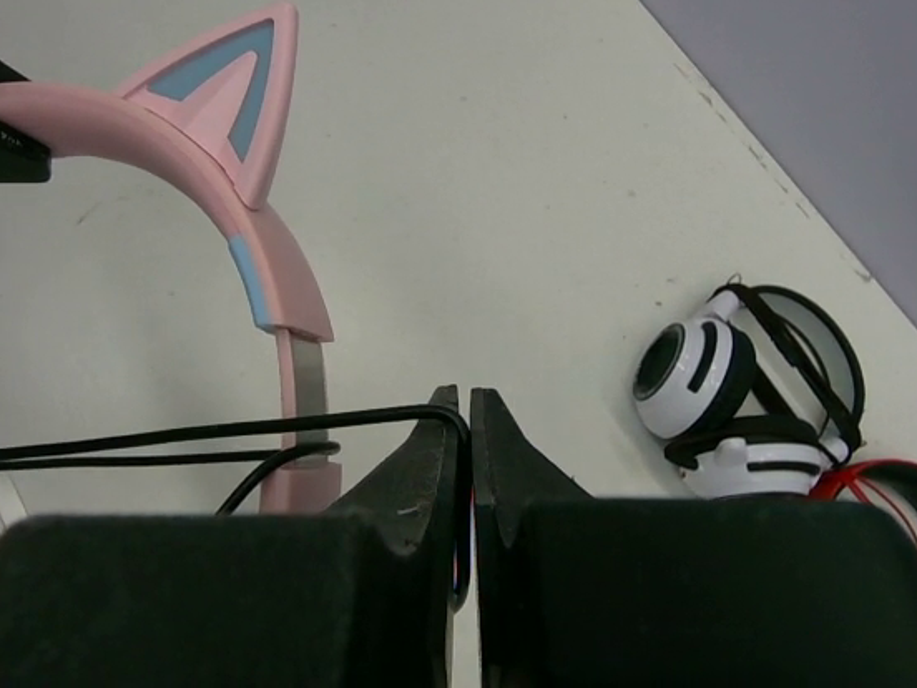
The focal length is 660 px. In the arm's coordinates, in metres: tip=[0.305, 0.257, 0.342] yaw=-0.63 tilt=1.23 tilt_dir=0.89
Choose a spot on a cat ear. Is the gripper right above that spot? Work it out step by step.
Cat ear: at (221, 88)
Spot straight below the gripper: (386, 508)
Offset right in the image ≈ -0.060 m
Offset up in the image ≈ 0.071 m
Image right, in the arm's axes = (cos(yaw), sin(yaw)) = (cos(-0.63), sin(-0.63)) = (0.808, -0.589)
Image up, in the arm's axes = (-sin(yaw), cos(yaw)) = (0.589, 0.808)
Move = offset right × image right + offset up × image up = -0.060 × (0.808, -0.589) + 0.071 × (0.589, 0.808) = (-0.007, 0.093) m
New position = tip + move = (0.305, 0.257) + (-0.007, 0.093) = (0.298, 0.350) m
Length of the move = √((-0.007)² + 0.093²) = 0.093 m
Lined up (within 0.02 m)? 0.093 ≥ 0.02, so no
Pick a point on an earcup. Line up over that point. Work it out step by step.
Earcup: at (771, 429)
Spot straight below the gripper: (386, 508)
Offset right in the image ≈ 0.253 m
Offset up in the image ≈ 0.046 m
Image right, in the arm's axes = (cos(yaw), sin(yaw)) = (cos(-0.63), sin(-0.63)) = (0.808, -0.589)
Image up, in the arm's axes = (-sin(yaw), cos(yaw)) = (0.589, 0.808)
Move = offset right × image right + offset up × image up = 0.253 × (0.808, -0.589) + 0.046 × (0.589, 0.808) = (0.232, -0.112) m
New position = tip + move = (0.305, 0.257) + (0.232, -0.112) = (0.537, 0.145) m
Length of the move = √(0.232² + (-0.112)²) = 0.258 m
Lined up to begin with (within 0.02 m)? 0.258 ≥ 0.02, so no
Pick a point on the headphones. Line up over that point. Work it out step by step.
Headphones: at (693, 379)
Spot straight below the gripper: (386, 508)
Offset right in the image ≈ 0.204 m
Offset up in the image ≈ 0.080 m
Image right, in the arm's axes = (cos(yaw), sin(yaw)) = (cos(-0.63), sin(-0.63)) = (0.808, -0.589)
Image up, in the arm's axes = (-sin(yaw), cos(yaw)) = (0.589, 0.808)
Move = offset right × image right + offset up × image up = 0.204 × (0.808, -0.589) + 0.080 × (0.589, 0.808) = (0.212, -0.056) m
New position = tip + move = (0.305, 0.257) + (0.212, -0.056) = (0.517, 0.201) m
Length of the move = √(0.212² + (-0.056)²) = 0.219 m
Lined up to begin with (within 0.02 m)? 0.219 ≥ 0.02, so no
